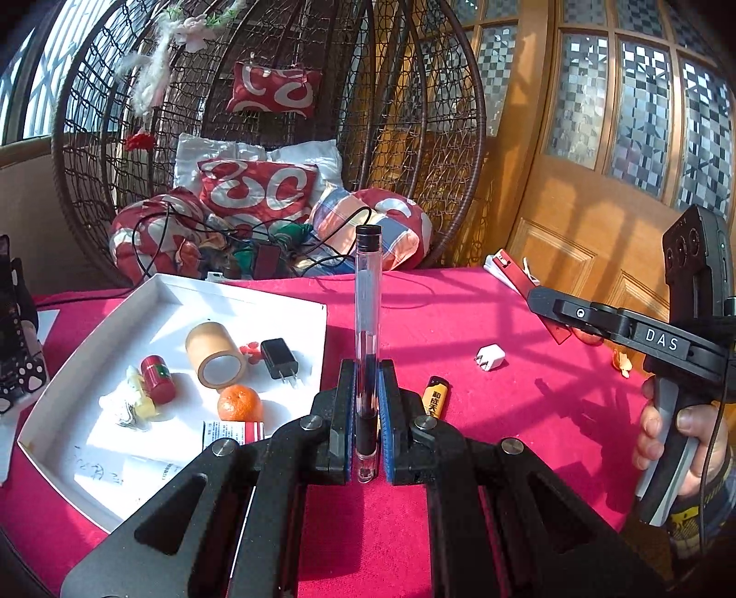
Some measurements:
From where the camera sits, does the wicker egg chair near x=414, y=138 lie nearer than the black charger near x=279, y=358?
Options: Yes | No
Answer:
No
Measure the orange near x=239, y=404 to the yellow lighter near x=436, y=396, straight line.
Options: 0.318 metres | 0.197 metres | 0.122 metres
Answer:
0.197 metres
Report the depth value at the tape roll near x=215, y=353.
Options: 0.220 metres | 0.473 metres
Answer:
0.220 metres
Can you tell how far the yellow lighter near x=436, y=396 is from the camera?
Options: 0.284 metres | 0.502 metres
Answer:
0.284 metres
